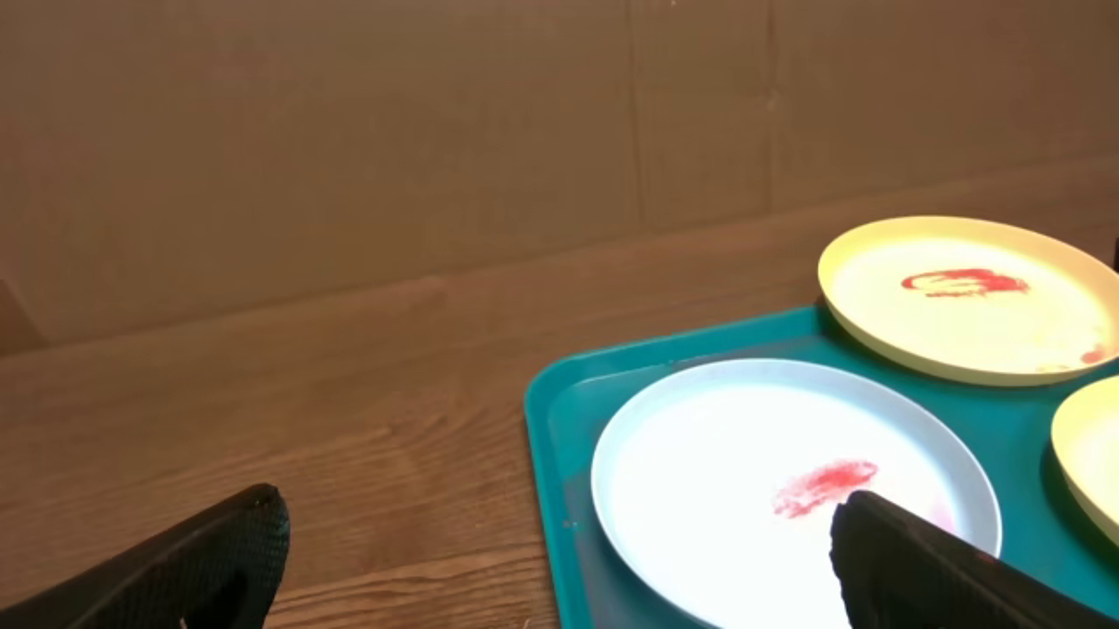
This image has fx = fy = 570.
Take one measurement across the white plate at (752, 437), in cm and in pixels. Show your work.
True size ≈ 18.2 cm
Opposite edges: (593, 494), (993, 494)
Apparent size = 993 - 593 = 400 px
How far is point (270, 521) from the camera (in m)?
0.090
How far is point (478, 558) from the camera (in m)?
0.290
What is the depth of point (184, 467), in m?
0.387
